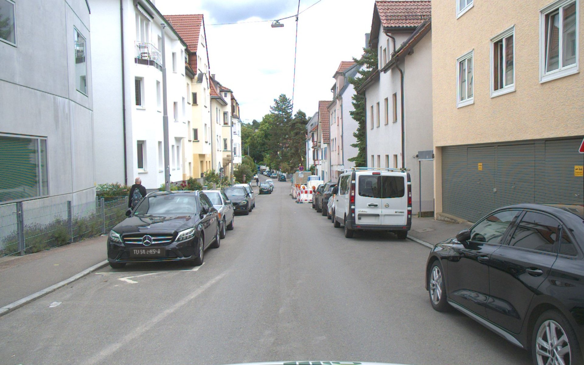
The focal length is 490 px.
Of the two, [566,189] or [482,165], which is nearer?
[566,189]

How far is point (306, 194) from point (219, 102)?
23142 millimetres

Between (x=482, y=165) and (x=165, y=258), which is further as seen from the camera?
(x=482, y=165)

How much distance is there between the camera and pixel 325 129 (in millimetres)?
63362

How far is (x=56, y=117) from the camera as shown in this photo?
49.2 feet

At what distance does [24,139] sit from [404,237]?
11.0 meters

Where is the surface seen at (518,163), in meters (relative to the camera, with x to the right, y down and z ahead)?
(5.70, -0.38, 12.63)

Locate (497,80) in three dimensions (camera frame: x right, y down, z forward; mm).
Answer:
(5484, -2577, 13424)

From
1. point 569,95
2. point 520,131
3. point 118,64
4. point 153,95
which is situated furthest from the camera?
point 153,95

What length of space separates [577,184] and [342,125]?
36493 mm

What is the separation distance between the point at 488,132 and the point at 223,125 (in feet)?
169

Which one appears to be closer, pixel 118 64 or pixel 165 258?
pixel 165 258

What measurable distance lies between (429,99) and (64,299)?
18557 mm

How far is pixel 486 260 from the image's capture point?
4.99 meters

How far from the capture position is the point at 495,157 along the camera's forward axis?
1405 cm

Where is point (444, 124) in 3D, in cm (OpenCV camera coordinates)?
(529, -188, 1756)

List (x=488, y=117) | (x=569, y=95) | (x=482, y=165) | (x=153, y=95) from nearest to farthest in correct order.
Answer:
(x=569, y=95)
(x=488, y=117)
(x=482, y=165)
(x=153, y=95)

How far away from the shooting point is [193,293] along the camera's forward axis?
7.31 meters

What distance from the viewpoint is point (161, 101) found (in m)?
27.6

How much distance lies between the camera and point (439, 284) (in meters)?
6.46

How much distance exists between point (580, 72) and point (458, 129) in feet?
22.1

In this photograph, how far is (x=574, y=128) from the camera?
990cm

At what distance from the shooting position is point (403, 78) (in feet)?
73.8
